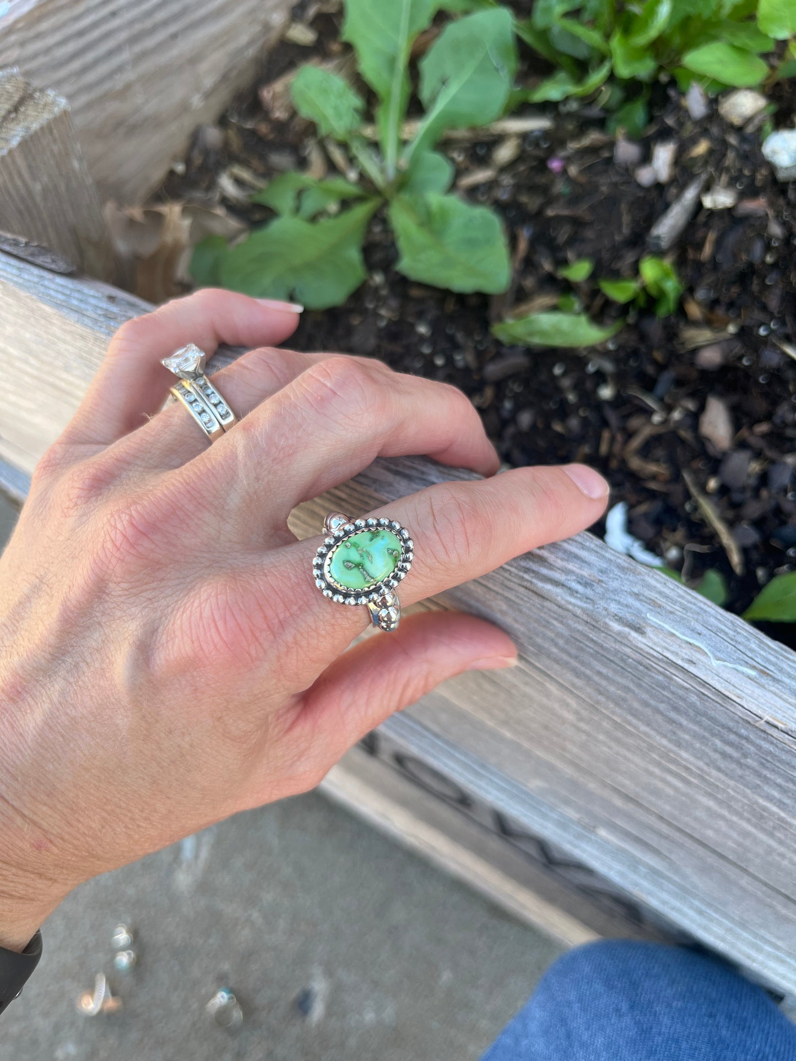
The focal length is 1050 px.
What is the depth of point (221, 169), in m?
0.35
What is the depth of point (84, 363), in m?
0.24
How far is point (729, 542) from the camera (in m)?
0.29
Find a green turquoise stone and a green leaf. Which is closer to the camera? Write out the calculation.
Green turquoise stone: at (364, 558), depth: about 20.1 cm
Green leaf: at (302, 259), depth: about 31.5 cm
Compare the depths: 20.1 < 31.5
Closer to the camera: green turquoise stone
